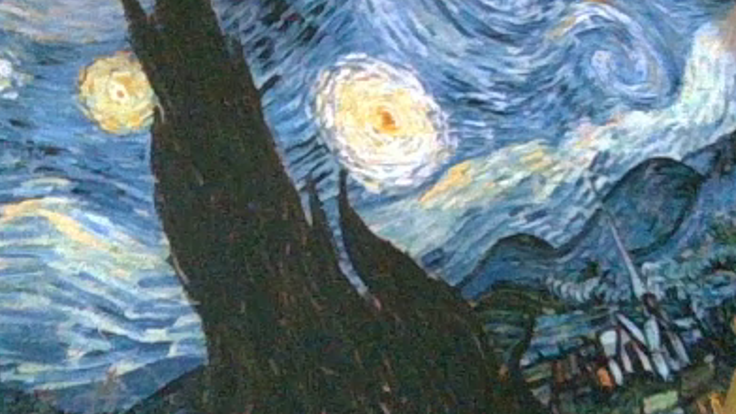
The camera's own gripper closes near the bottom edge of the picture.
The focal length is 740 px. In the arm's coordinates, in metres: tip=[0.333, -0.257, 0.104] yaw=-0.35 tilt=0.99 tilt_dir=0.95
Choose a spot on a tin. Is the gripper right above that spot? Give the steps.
Tin: at (354, 123)
Where the gripper would land: (351, 411)
Gap right in the image ≈ 0.000 m
Gap up in the image ≈ 0.043 m
Image right, in the arm's axes = (cos(yaw), sin(yaw)) = (cos(-0.35), sin(-0.35)) = (0.939, -0.343)
Image up, in the arm's axes = (-sin(yaw), cos(yaw)) = (0.343, 0.939)
Move = gap right × image right + gap up × image up = 0.000 × (0.939, -0.343) + 0.043 × (0.343, 0.939) = (0.015, 0.040) m
New position = tip + move = (0.333, -0.257) + (0.015, 0.040) = (0.348, -0.217) m
Length of the move = √(0.015² + 0.040²) = 0.043 m
Lined up (within 0.02 m)? 0.043 ≥ 0.02, so no
